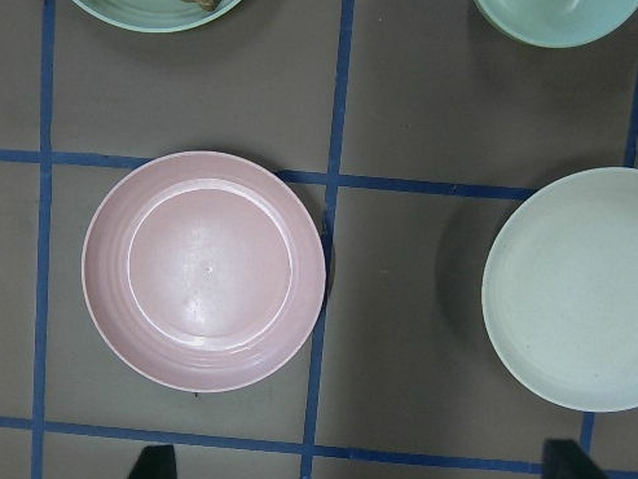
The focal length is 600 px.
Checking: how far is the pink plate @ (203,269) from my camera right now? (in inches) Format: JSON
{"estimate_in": 20.3}

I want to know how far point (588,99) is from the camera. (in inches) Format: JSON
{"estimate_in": 19.5}

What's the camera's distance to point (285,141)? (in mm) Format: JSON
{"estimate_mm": 503}

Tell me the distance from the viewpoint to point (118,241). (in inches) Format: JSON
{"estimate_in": 20.0}

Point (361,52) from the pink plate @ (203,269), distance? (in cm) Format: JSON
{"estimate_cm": 22.5}

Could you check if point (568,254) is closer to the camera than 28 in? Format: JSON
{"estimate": true}

